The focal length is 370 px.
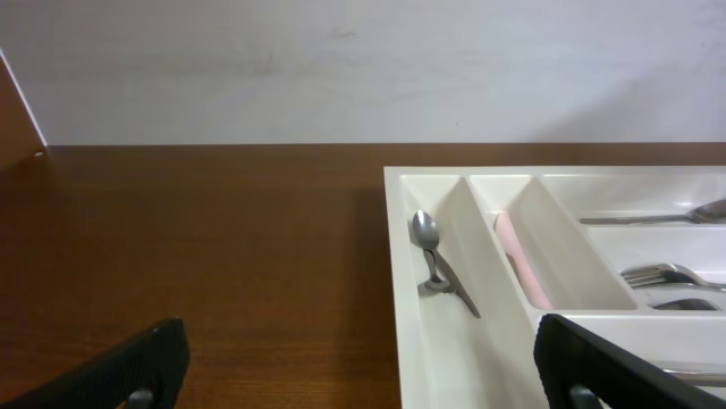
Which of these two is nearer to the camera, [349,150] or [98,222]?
[98,222]

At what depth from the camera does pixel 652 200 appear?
16.72 inches

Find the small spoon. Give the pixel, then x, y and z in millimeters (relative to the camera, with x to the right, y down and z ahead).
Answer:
(437, 265), at (71, 58, 361)

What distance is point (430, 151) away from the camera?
583 mm

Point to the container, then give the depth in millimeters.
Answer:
(399, 297), 268 millimeters

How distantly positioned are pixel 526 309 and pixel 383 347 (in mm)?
109

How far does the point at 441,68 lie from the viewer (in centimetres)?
55.0

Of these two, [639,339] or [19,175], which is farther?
[19,175]

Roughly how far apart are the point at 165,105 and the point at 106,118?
10.8 centimetres

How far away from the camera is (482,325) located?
30.1 cm

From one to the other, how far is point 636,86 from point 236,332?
648 millimetres

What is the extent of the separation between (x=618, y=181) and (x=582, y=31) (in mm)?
246

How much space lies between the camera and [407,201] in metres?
0.43

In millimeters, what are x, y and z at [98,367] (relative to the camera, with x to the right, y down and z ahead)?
(-49, 30, 67)

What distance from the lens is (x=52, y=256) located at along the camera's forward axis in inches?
15.06

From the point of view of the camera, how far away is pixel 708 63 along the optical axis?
0.54 meters

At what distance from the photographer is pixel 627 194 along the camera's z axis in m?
0.42

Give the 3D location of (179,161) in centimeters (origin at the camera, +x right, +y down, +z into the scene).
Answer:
(-28.7, -6.8, 56.9)

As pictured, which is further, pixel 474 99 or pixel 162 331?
pixel 474 99
